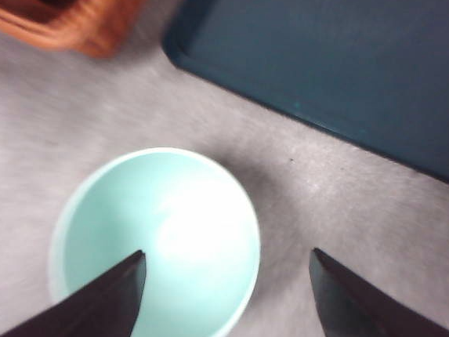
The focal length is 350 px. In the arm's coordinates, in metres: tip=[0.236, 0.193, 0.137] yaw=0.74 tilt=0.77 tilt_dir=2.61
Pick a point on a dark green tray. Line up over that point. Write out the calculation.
Dark green tray: pixel (370, 67)
Going straight down, the gripper lands at: (259, 275)
Gap right in the image ≈ 0.074 m
Gap up in the image ≈ 0.146 m
Image right, in the arm's axes = (cos(yaw), sin(yaw)) = (cos(0.74), sin(0.74)) = (0.738, 0.674)
Image up, in the arm's axes = (-sin(yaw), cos(yaw)) = (-0.674, 0.738)
Move = gap right × image right + gap up × image up = 0.074 × (0.738, 0.674) + 0.146 × (-0.674, 0.738) = (-0.044, 0.158) m
New position = tip + move = (0.236, 0.193) + (-0.044, 0.158) = (0.192, 0.351) m
Distance to move = √((-0.044)² + 0.158²) = 0.164 m
Lined up before the move (within 0.02 m)? 0.164 ≥ 0.02, so no
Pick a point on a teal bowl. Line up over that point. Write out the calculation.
Teal bowl: pixel (166, 202)
Going straight down, the gripper lands at: (259, 275)
Gap right in the image ≈ -0.075 m
Gap up in the image ≈ 0.055 m
Image right, in the arm's axes = (cos(yaw), sin(yaw)) = (cos(0.74), sin(0.74)) = (0.738, 0.674)
Image up, in the arm's axes = (-sin(yaw), cos(yaw)) = (-0.674, 0.738)
Move = gap right × image right + gap up × image up = -0.075 × (0.738, 0.674) + 0.055 × (-0.674, 0.738) = (-0.092, -0.010) m
New position = tip + move = (0.236, 0.193) + (-0.092, -0.010) = (0.144, 0.183) m
Distance to move = √((-0.092)² + (-0.010)²) = 0.093 m
Lined up before the move (within 0.02 m)? 0.093 ≥ 0.02, so no
